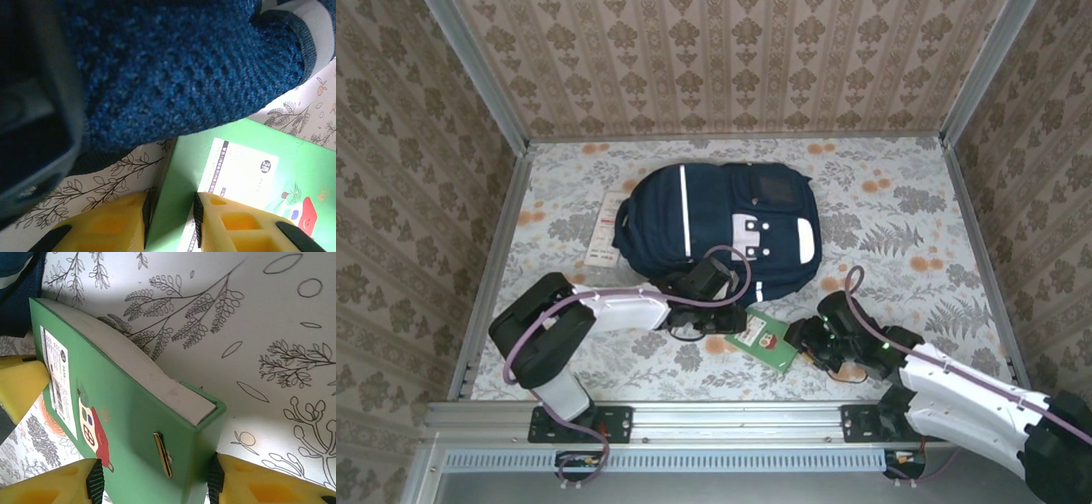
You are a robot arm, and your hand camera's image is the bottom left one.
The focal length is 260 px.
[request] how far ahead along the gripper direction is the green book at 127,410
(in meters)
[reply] 0.013 m
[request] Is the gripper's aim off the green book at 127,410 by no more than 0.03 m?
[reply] yes
